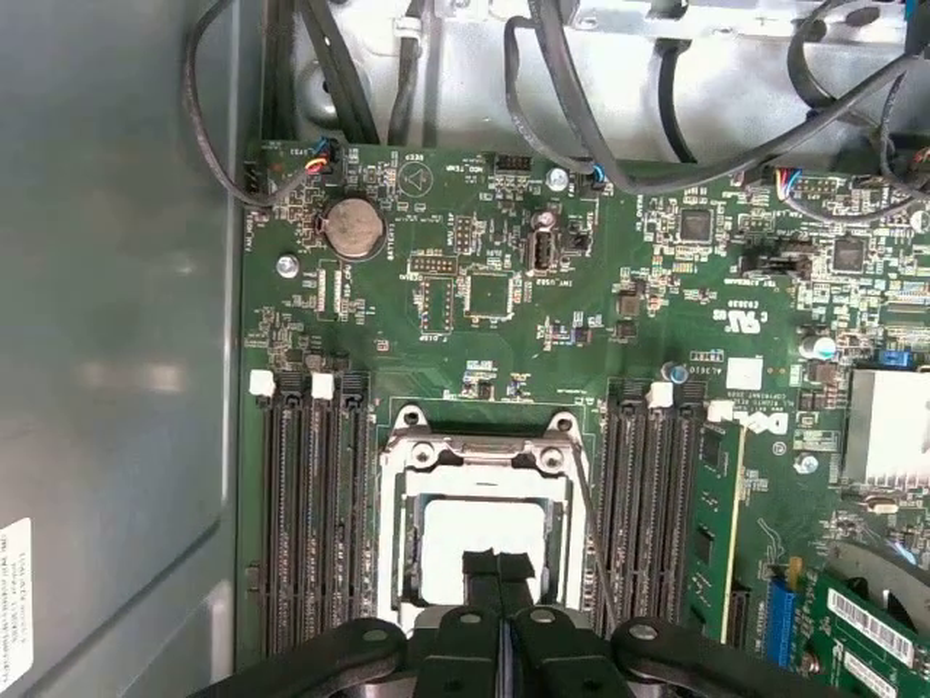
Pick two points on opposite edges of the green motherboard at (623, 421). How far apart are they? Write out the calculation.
Physical size ≈ 22.8 cm
Edge pixels: (242, 403), (846, 432)
Size in the image = sqrt((846 - 242)^2 + (432 - 403)^2) = 605 px
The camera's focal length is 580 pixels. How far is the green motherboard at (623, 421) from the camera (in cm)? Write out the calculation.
Distance = focal length * physical size / size in the image = 580 * 22.8 / 605 = 21.9 cm
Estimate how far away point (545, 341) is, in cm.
21.3
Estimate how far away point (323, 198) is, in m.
0.207
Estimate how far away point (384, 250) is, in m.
0.209
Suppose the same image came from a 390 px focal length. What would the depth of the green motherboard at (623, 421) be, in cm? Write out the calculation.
Distance = focal length * physical size / size in the image = 390 * 22.8 / 605 = 14.7 cm
